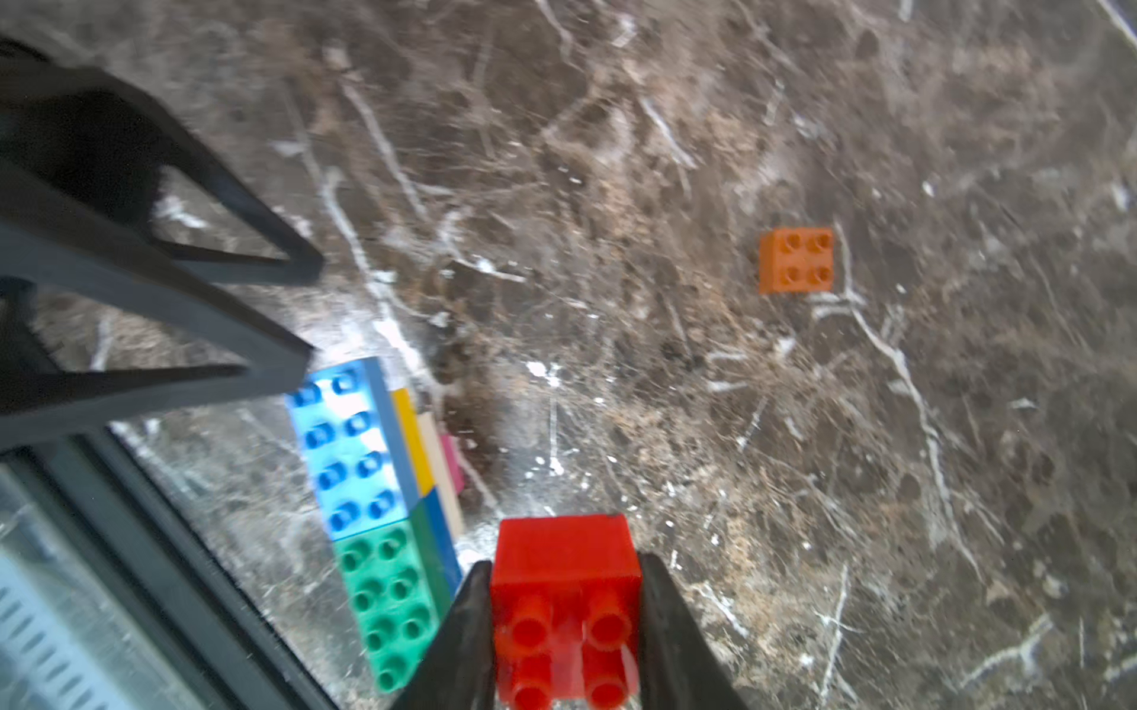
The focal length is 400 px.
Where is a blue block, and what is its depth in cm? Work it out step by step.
Pixel: (345, 422)
Endpoints: (328, 368), (377, 527)
Size in the image = sqrt((377 - 328)**2 + (527 - 368)**2) = 166 px
Real size ~ 6.3 cm
Distance from the camera = focal length * real size / size in the image = 400 * 6.3 / 166 = 15.2 cm
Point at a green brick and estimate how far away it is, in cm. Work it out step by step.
Pixel: (392, 597)
Endpoints: (356, 619), (436, 592)
Size in the image = sqrt((436 - 356)**2 + (619 - 592)**2) = 84 px
Real size ~ 3.3 cm
Distance from the camera = focal length * real size / size in the image = 400 * 3.3 / 84 = 15.7 cm
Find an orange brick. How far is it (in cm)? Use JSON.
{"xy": [795, 252], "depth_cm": 21.7}
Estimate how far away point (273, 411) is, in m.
0.24
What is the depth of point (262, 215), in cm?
16.4
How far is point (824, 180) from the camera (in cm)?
23.5
